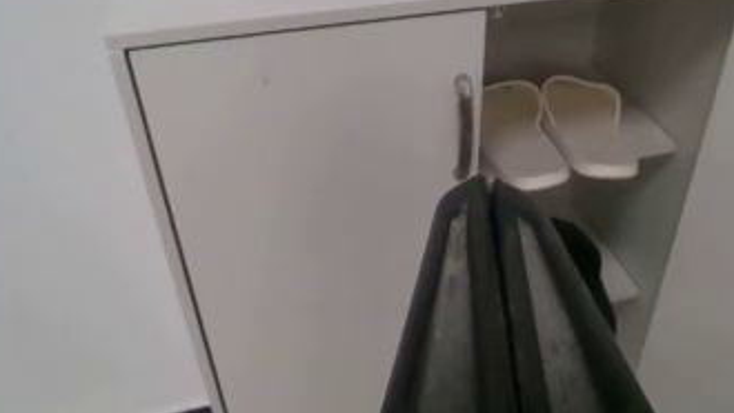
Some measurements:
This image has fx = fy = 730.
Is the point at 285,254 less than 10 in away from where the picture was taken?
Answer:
No
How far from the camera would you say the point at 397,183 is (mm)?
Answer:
About 630 mm
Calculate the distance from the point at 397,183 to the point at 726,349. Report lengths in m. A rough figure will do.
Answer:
About 0.47 m
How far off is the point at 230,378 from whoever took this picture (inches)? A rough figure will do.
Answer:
About 28 in
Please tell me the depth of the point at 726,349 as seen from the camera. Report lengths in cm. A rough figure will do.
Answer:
About 81 cm
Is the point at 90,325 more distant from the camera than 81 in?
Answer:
No
